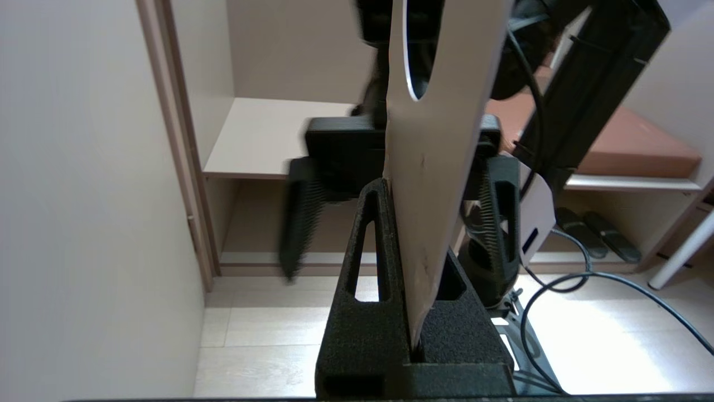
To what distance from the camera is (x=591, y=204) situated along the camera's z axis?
1.45 meters

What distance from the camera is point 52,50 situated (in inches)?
15.06

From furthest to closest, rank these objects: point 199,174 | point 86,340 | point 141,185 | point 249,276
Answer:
point 249,276 → point 199,174 → point 141,185 → point 86,340

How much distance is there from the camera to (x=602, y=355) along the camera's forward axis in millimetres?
1039

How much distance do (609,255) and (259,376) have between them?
3.992ft

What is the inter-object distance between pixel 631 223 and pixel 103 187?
155.5cm

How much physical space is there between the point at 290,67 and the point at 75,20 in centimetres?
84.6

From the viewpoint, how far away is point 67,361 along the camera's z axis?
37.0 centimetres

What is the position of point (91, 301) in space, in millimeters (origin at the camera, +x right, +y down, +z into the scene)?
(-312, 115, 423)

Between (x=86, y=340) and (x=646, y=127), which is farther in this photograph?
(x=646, y=127)

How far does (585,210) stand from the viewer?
1.43m

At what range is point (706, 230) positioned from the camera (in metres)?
1.14

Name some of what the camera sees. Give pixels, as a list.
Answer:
- card (429,184)

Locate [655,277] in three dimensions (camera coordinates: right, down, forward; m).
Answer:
(1.041, 0.258, 1.248)

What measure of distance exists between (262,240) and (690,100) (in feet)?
4.67

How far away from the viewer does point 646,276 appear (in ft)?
4.22

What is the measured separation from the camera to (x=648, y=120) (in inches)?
49.02

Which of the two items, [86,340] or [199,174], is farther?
[199,174]
